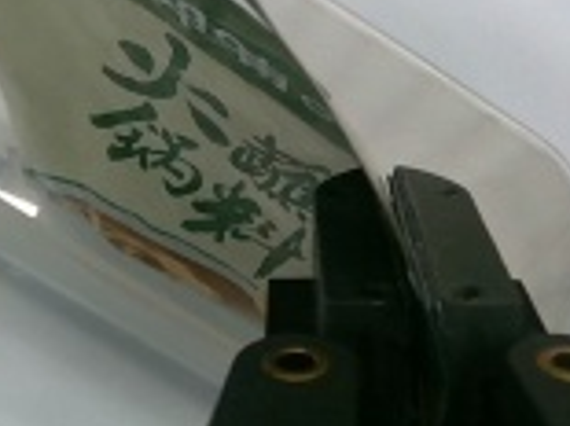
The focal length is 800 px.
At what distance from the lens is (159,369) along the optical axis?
0.225 meters

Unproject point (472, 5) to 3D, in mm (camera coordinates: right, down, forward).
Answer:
(66, -73, 274)

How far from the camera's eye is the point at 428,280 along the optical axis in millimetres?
83

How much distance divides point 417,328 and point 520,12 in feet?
0.735

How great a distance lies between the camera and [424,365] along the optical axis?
0.262 ft

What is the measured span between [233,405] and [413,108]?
0.116m

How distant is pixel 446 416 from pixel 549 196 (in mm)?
105

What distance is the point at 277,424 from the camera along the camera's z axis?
6.3 cm

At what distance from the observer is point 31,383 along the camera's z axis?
217 mm

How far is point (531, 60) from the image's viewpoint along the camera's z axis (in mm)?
275

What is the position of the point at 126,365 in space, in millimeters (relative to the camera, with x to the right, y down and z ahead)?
(-43, 42, 223)

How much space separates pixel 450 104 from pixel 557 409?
109mm

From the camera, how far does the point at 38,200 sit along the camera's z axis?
0.741 ft

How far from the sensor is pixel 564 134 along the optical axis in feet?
0.894

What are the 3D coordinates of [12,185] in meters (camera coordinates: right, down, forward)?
(-0.076, -0.008, 0.226)

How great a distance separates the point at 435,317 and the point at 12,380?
166 millimetres

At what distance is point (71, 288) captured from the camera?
225mm
